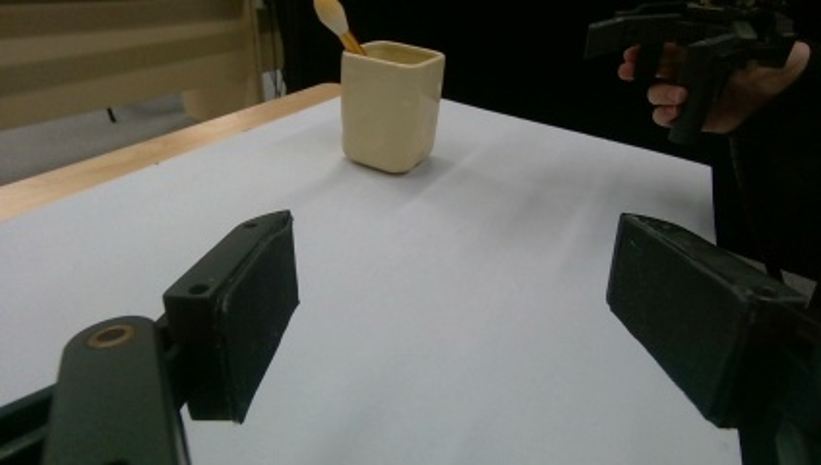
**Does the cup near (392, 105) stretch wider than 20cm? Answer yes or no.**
No

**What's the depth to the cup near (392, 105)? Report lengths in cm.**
39.0

